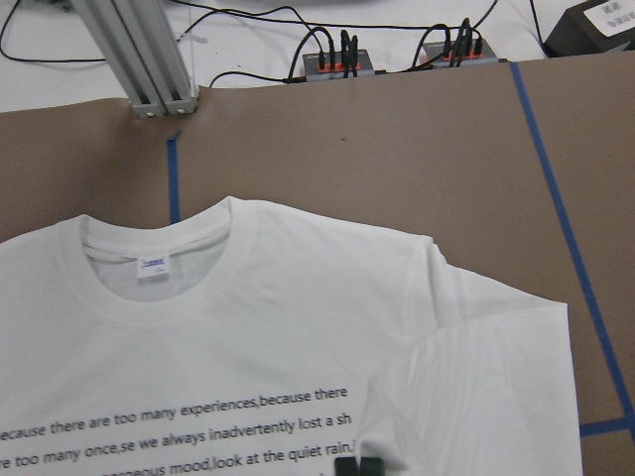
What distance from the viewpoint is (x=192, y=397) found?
403 millimetres

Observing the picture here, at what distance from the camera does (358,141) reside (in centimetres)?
49.9

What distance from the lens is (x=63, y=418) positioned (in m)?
0.398

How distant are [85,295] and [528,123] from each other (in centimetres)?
49.3

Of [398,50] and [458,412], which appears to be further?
[398,50]

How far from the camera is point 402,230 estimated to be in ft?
1.508

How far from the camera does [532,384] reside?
1.301 feet

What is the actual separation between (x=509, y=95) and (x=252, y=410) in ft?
1.410

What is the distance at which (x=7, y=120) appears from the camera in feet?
1.710

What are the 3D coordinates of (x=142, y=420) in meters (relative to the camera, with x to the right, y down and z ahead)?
(-0.152, 0.160, 0.396)

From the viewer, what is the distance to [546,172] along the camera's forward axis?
1.575 ft

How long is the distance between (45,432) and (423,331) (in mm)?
342

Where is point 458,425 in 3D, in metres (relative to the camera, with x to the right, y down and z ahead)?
(0.117, 0.158, 0.382)

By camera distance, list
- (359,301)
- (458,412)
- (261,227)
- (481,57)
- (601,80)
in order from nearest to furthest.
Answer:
(458,412)
(359,301)
(261,227)
(601,80)
(481,57)

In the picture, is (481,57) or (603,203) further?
(481,57)

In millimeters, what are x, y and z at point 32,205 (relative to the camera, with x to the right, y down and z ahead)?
(-300, -32, 480)

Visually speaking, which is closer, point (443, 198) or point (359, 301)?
point (359, 301)

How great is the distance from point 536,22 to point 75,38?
700 mm

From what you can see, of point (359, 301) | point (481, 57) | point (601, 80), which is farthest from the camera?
point (481, 57)

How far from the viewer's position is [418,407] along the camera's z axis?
388 millimetres

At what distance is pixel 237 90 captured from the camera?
52.4 centimetres

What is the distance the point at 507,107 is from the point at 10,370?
1.859ft

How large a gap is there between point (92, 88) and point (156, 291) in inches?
15.35
